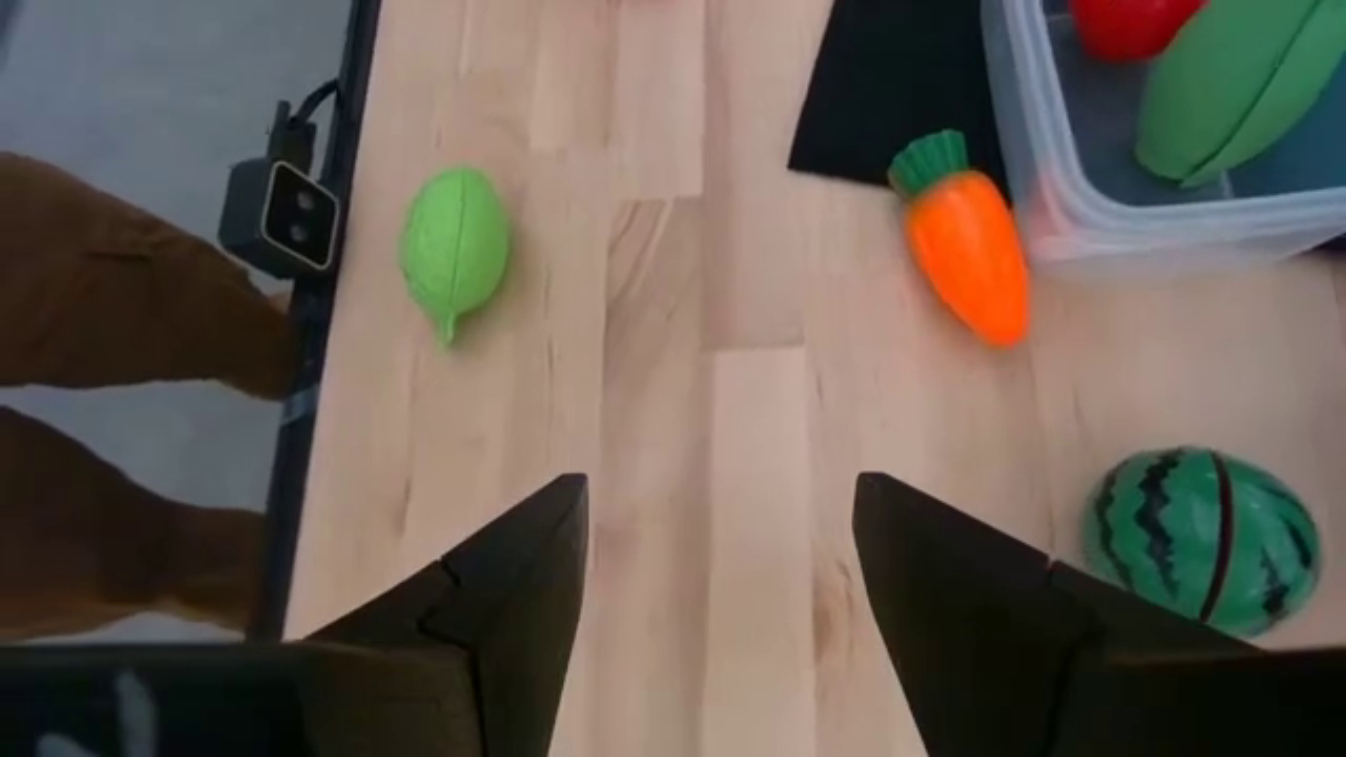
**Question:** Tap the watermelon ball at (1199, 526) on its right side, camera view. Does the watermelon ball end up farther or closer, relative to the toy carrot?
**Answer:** closer

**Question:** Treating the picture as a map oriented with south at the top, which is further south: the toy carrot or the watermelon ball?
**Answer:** the toy carrot

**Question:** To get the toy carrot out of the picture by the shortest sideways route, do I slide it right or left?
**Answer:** right

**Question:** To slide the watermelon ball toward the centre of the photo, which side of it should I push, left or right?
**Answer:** right

